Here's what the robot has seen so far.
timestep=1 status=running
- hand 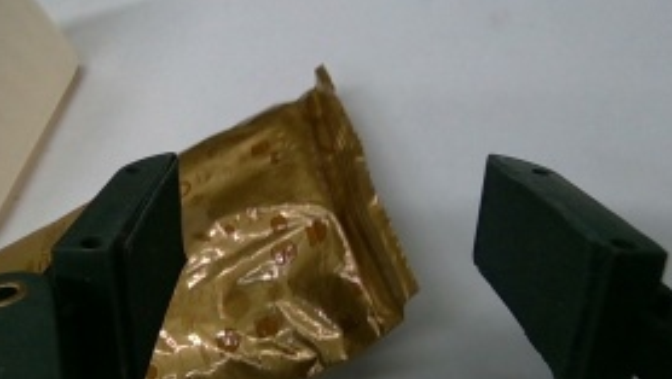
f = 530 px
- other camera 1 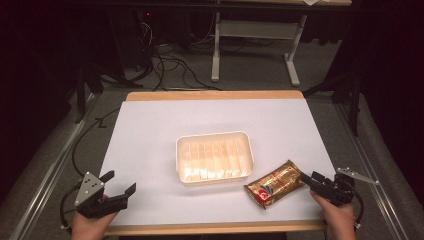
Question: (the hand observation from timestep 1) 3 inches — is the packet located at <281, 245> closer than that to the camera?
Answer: no

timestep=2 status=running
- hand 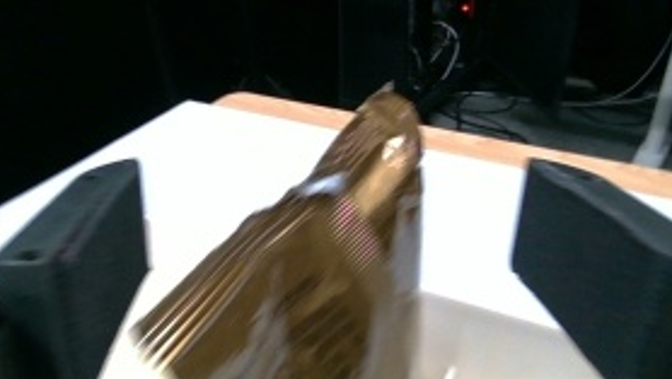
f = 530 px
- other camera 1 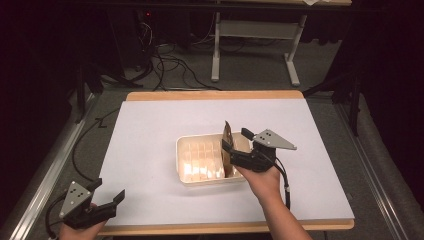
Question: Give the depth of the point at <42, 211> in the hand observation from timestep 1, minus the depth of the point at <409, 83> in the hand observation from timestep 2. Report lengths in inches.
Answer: -58.9 inches

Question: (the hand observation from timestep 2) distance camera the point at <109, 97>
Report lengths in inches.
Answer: 47.4 inches

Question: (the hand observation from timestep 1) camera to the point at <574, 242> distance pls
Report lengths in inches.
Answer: 3.0 inches

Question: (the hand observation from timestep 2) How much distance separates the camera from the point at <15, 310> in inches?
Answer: 2.5 inches

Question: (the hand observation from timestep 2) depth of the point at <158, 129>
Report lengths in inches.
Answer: 22.2 inches

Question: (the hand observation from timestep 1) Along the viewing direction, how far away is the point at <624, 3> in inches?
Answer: 6.5 inches

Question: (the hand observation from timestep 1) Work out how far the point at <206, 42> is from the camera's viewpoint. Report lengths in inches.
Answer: 9.5 inches

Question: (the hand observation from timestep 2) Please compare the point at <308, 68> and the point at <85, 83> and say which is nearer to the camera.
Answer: the point at <85, 83>

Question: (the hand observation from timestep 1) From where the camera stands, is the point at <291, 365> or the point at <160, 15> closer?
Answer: the point at <291, 365>

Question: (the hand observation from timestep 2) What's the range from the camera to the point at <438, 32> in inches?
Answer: 72.2 inches

